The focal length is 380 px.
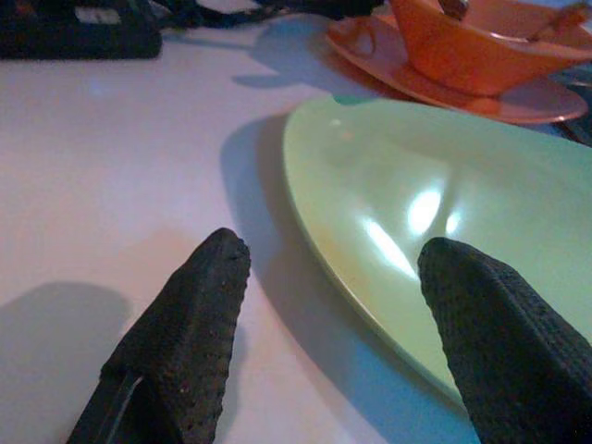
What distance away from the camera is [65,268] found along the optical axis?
13.0 cm

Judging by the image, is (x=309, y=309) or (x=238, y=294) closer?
(x=238, y=294)

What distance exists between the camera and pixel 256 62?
27.9 centimetres

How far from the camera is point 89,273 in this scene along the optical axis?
0.130 m

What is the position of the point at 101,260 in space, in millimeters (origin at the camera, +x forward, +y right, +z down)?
(135, -72, 14)

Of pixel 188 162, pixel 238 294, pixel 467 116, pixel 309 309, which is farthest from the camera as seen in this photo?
pixel 467 116

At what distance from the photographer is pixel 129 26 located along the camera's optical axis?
23.9cm

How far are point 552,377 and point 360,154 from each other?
0.153 metres

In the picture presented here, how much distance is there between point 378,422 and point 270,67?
24.4cm

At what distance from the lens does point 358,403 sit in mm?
116

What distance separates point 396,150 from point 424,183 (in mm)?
26

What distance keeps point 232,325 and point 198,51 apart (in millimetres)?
244

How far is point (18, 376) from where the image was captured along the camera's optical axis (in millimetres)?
105

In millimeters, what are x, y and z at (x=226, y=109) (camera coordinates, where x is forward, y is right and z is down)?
(223, -44, -67)

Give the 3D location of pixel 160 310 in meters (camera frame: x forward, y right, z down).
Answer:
(0.068, -0.026, 0.016)

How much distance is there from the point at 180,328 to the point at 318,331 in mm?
74

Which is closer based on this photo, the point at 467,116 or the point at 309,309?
the point at 309,309

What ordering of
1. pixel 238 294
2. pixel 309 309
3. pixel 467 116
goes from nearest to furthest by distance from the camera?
pixel 238 294 < pixel 309 309 < pixel 467 116

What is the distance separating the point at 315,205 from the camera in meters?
0.155

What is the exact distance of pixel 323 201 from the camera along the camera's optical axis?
159mm

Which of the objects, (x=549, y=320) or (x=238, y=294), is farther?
(x=238, y=294)

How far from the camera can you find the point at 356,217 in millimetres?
162
